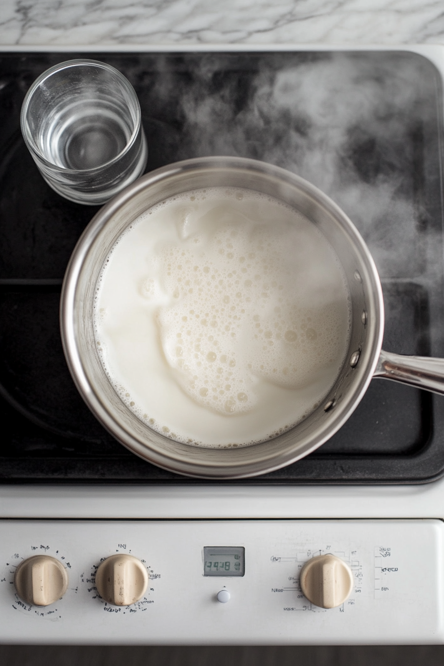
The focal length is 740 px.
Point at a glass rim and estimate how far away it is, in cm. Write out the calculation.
Location: (48, 75)
Edges: (21, 129), (137, 96)
Span in the image = sqrt((137 - 21)^2 + (129 - 96)^2) = 121 px
Actual span: about 7.6 cm
Distance = focal length * actual span / span in the image = 740 * 7.6 / 121 = 46.5 cm
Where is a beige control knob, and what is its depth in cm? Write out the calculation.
Location: (326, 581)
Edges: (305, 562), (346, 599)
Span in the image = sqrt((346 - 305)^2 + (599 - 562)^2) = 55 px
Actual span: about 3.3 cm
Distance = focal length * actual span / span in the image = 740 * 3.3 / 55 = 44.4 cm
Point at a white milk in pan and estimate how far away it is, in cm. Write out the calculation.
Location: (223, 317)
Edges: (217, 445), (225, 189)
Span in the image = sqrt((225 - 217)^2 + (445 - 189)^2) = 256 px
Actual span: about 16.7 cm
Distance = focal length * actual span / span in the image = 740 * 16.7 / 256 = 48.3 cm
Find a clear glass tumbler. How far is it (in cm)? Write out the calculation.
Location: (84, 131)
Edges: (63, 63), (106, 201)
Span in the image = sqrt((106 - 63)^2 + (201 - 63)^2) = 145 px
Actual span: about 9.5 cm
Distance = focal length * actual span / span in the image = 740 * 9.5 / 145 = 48.5 cm
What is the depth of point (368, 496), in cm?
46.7
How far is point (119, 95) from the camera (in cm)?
48.8
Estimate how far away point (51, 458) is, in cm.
47.2
